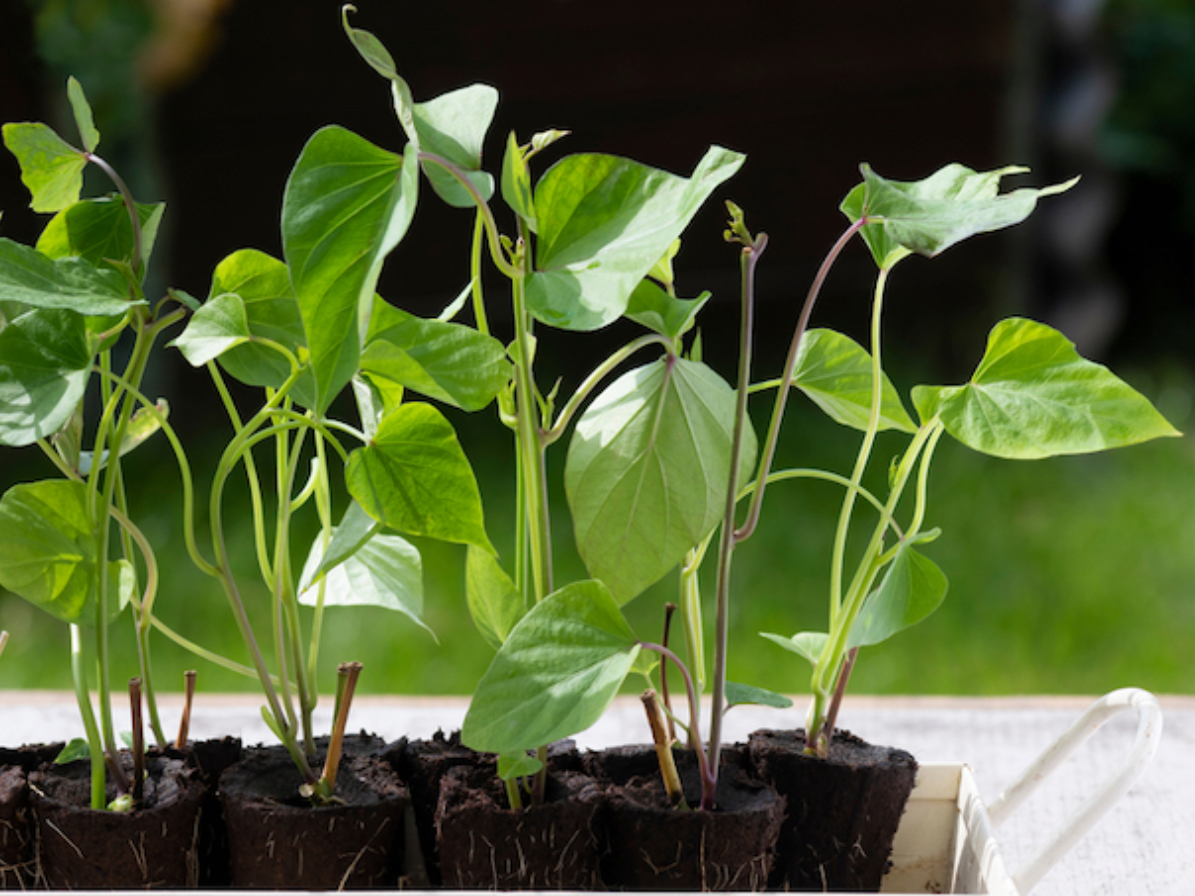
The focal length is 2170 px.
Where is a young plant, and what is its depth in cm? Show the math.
Location: (618, 432)
Edges: (541, 794), (558, 135)
Apparent span = sqrt((558 - 541)^2 + (794 - 135)^2) = 659 px
True span: about 19.4 cm
Depth = focal length * true span / apparent span = 2170 * 19.4 / 659 = 63.9 cm
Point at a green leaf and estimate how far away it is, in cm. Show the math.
Location: (343, 244)
Edges: (321, 408), (357, 135)
Apparent span = sqrt((357 - 321)^2 + (408 - 135)^2) = 275 px
True span: about 7.4 cm
Depth = focal length * true span / apparent span = 2170 * 7.4 / 275 = 58.4 cm
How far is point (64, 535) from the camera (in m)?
0.675
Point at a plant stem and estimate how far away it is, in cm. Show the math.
Location: (727, 517)
Edges: (707, 806), (762, 232)
Apparent span = sqrt((762 - 707)^2 + (806 - 232)^2) = 577 px
True span: about 16.6 cm
Depth = focal length * true span / apparent span = 2170 * 16.6 / 577 = 62.4 cm
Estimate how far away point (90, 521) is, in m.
0.673
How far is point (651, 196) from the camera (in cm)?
62.6
